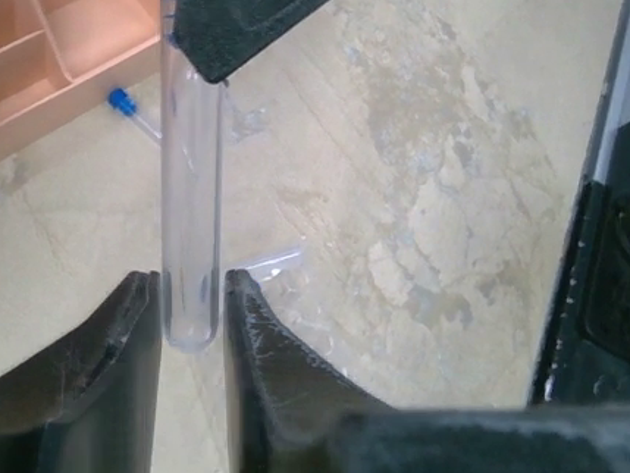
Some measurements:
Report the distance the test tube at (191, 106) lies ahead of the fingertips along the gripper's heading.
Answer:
10 millimetres
